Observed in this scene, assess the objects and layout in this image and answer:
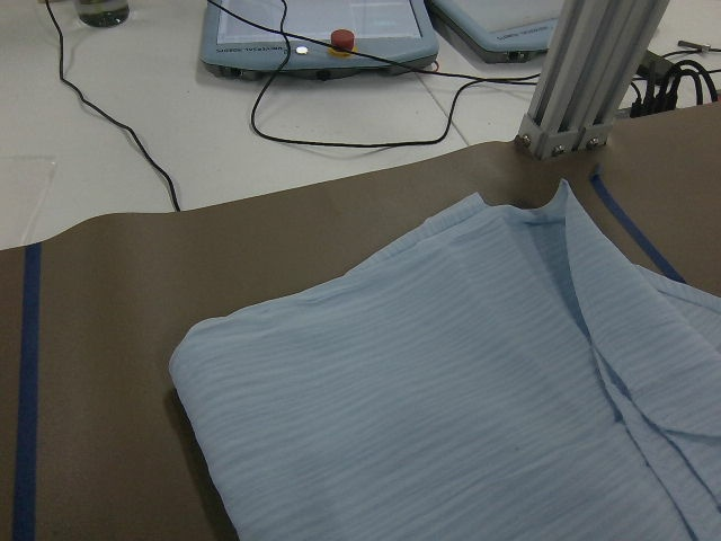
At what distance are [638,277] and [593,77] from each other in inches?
5.67

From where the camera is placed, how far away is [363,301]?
0.327m

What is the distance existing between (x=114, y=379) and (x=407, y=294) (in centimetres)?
17.6

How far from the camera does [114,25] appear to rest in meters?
0.732

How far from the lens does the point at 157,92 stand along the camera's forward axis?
63.5cm

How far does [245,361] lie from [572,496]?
184mm

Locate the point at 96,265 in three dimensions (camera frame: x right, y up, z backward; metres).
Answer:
(-0.170, 0.005, -0.337)

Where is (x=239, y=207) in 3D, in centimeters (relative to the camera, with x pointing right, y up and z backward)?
(-8.7, 4.7, -37.3)

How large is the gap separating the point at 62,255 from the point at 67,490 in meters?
0.156

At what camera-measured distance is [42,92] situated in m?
0.630

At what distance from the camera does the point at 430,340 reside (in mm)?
311

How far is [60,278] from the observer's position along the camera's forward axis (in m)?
0.329

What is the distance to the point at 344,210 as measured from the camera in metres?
0.377

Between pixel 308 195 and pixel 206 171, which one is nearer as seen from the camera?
pixel 308 195

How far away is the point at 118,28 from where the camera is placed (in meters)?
0.728

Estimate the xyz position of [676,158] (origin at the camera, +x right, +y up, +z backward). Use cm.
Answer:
(25.7, 9.4, -42.6)

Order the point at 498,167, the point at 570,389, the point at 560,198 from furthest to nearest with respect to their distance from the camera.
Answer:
the point at 498,167 → the point at 560,198 → the point at 570,389

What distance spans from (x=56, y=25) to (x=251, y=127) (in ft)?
1.222

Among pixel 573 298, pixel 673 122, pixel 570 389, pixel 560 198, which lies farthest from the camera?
pixel 673 122

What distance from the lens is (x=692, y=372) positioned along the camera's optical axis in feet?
0.988

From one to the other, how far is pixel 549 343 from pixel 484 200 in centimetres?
12.3

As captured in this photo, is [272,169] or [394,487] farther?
[272,169]
